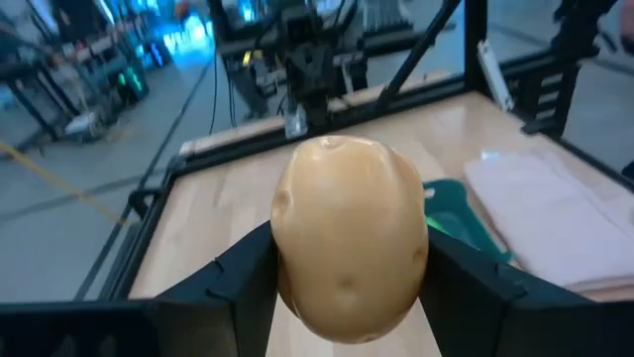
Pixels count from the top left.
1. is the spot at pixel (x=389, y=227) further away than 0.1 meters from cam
No.
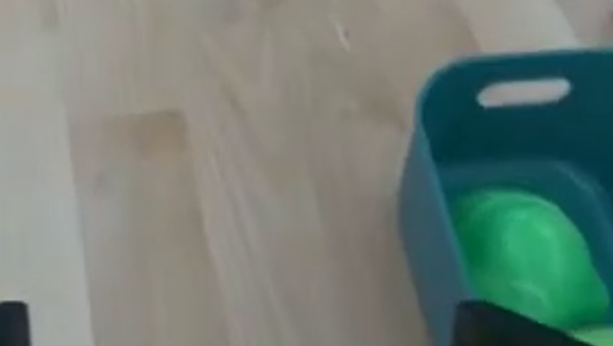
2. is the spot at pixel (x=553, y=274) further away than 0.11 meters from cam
Yes.
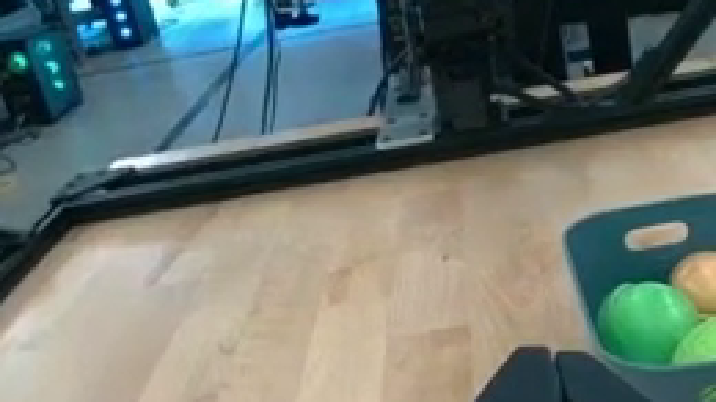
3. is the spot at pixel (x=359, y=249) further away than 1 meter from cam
No.
